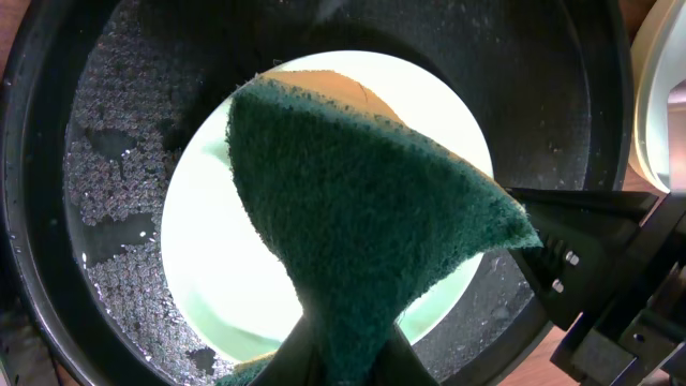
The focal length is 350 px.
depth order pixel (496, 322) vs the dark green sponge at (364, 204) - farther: pixel (496, 322)
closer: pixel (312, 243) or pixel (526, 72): pixel (312, 243)
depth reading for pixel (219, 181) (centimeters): 17.5
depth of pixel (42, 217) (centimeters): 14.9
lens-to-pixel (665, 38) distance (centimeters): 22.4
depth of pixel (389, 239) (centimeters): 6.7
